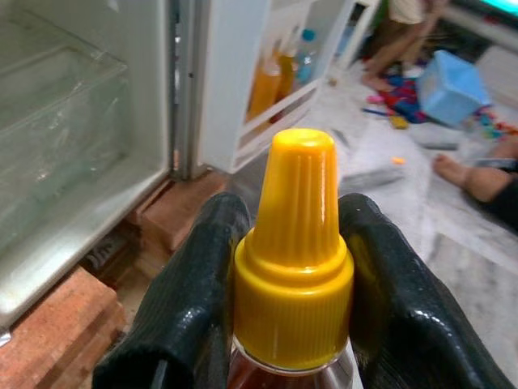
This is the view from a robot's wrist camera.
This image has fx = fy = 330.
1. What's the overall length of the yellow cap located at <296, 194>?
Approximately 2.1in.
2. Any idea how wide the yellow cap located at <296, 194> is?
Somewhere near 1.0in.
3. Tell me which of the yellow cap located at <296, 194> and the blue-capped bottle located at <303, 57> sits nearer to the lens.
The yellow cap.
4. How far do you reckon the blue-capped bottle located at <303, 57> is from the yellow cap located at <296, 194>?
roughly 28.8in
